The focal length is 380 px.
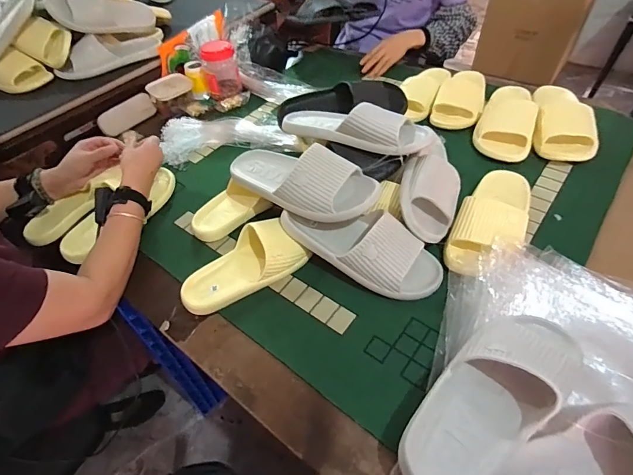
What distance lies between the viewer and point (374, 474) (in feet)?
1.444

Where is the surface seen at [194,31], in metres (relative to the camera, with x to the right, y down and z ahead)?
(-0.321, -0.538, 0.977)

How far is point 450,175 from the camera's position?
62.8 cm

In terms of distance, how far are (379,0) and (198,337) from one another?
104.8 cm

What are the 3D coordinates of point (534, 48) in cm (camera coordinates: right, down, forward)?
(98.6, -86.3, 182.0)

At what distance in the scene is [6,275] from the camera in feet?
1.445

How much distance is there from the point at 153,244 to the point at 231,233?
0.142 metres

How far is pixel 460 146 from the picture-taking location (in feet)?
2.685

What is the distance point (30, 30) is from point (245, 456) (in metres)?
1.214

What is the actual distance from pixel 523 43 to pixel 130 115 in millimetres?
1785

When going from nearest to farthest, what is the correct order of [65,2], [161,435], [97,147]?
[97,147] → [65,2] → [161,435]

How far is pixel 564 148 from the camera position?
74.4 cm

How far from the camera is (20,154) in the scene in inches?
31.37

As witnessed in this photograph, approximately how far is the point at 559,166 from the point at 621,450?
0.497 meters

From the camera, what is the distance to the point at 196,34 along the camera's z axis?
0.984 metres

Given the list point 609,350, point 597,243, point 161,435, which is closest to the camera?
point 609,350

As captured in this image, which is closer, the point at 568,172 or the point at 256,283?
the point at 256,283

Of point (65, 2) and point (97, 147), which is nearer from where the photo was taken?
point (97, 147)

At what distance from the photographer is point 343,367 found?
52.0 centimetres

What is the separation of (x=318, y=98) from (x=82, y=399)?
746 mm

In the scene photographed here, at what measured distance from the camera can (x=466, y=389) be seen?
45.2 cm

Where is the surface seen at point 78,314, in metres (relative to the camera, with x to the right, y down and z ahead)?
(-0.357, 0.115, 0.546)

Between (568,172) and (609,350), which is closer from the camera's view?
(609,350)
